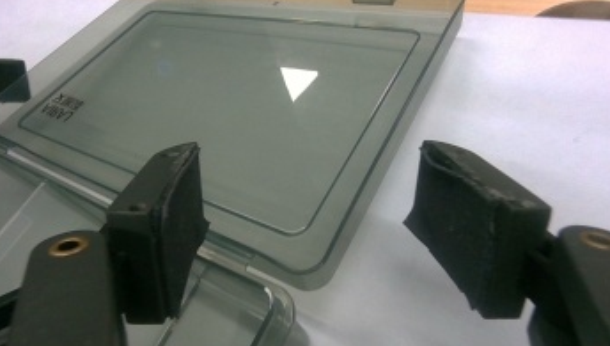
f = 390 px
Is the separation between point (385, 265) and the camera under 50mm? no
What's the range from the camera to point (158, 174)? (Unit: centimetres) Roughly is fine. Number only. 8
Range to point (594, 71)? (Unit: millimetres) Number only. 146
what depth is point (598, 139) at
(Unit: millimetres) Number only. 131
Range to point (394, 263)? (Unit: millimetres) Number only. 126
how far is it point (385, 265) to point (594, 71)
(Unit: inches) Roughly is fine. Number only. 4
